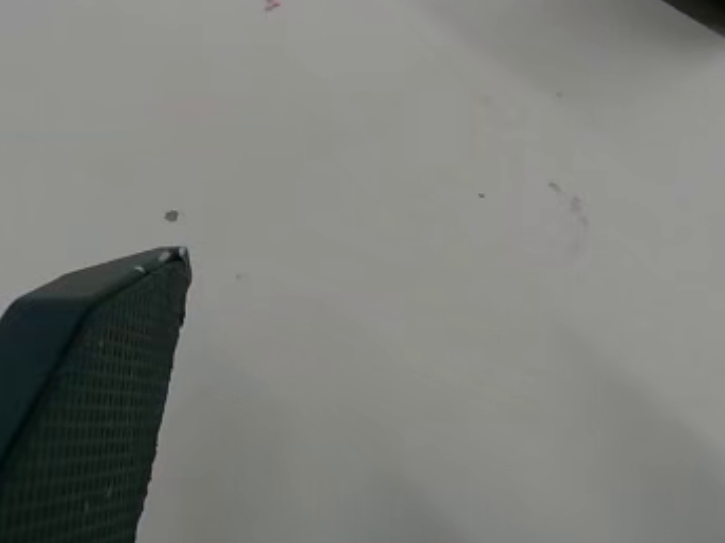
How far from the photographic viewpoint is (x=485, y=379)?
0.156 meters

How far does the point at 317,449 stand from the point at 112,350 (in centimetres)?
6.6

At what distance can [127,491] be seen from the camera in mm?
84

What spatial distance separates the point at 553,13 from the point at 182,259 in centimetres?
17.9

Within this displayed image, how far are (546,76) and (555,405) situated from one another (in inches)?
4.24

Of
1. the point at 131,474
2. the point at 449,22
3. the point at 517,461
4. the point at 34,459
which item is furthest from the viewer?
the point at 449,22

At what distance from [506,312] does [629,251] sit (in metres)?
0.036

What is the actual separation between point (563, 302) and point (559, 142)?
0.176ft

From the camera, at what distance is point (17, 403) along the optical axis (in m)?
0.066

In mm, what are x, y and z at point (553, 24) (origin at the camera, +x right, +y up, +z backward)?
(58, 75, -243)

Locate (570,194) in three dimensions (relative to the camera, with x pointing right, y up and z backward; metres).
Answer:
(0.049, 0.018, -0.194)

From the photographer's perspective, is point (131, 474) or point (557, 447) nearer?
point (131, 474)

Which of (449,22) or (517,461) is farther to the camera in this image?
(449,22)

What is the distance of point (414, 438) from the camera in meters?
0.146

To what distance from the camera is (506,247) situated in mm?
182

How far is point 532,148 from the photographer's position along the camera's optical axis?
0.204 meters

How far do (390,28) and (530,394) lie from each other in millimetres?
123

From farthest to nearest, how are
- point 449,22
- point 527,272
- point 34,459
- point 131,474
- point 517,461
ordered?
point 449,22, point 527,272, point 517,461, point 131,474, point 34,459

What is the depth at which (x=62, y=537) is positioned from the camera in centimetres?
7.0

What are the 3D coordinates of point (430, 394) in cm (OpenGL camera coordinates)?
(1.3, -2.2, -15.3)

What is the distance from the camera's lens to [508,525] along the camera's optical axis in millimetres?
138

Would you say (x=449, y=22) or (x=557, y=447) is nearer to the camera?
(x=557, y=447)

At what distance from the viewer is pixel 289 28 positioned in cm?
22.8
